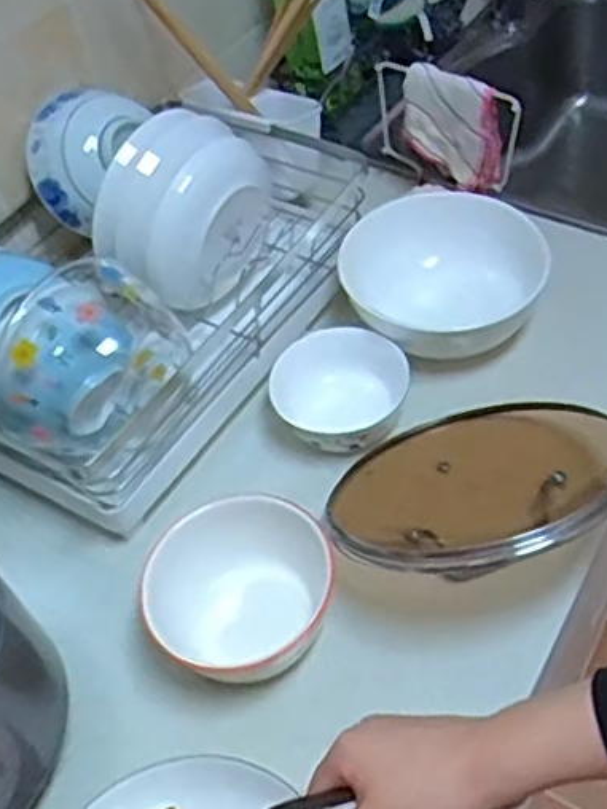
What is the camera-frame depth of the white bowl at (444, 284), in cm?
87.9
